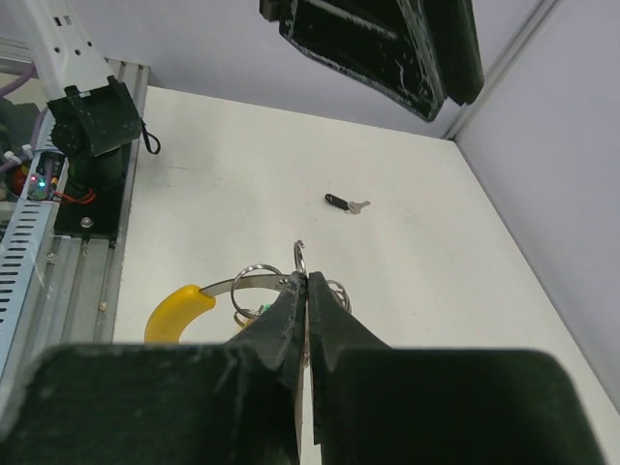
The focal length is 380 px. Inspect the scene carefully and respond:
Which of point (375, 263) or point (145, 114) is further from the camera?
point (145, 114)

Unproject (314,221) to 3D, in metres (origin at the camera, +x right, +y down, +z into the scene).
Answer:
(0.005, -0.022, 0.605)

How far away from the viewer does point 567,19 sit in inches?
27.89

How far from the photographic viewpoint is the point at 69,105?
1.279 feet

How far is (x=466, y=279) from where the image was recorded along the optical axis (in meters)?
0.639

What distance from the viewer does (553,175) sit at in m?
0.715

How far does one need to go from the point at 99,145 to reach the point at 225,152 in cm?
24.1

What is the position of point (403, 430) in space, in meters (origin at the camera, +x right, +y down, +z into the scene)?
(0.007, 0.016, 0.030)

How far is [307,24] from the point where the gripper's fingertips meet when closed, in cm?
11.9

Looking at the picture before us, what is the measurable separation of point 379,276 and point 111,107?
1.376ft

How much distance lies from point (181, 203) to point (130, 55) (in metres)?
0.360

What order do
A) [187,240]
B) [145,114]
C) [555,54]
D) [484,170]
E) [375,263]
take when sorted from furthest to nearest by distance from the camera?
[484,170], [555,54], [145,114], [375,263], [187,240]

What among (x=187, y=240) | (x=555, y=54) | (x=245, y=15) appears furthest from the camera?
(x=555, y=54)

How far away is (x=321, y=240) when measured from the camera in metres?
0.584

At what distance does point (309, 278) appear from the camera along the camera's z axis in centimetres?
13.5

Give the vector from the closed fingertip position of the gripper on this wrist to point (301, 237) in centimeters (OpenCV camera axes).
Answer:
(-1.3, -1.4, 42.5)

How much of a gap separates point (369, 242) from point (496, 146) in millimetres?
449

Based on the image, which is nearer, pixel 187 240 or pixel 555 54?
pixel 187 240

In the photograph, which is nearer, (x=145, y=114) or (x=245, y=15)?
(x=145, y=114)

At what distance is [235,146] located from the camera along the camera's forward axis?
25.73 inches

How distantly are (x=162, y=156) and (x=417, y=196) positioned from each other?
0.469 meters

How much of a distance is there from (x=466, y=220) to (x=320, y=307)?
0.714 meters

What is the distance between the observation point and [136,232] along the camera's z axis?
487mm

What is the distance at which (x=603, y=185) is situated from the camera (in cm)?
63.2

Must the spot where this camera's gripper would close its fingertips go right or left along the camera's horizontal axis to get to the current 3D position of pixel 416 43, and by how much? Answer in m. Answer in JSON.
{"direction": "right", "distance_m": 0.043}

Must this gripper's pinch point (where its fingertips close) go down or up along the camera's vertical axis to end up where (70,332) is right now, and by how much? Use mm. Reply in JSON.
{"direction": "down", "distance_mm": 84}

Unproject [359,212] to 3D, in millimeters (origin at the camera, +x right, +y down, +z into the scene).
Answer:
(84, -39, 655)
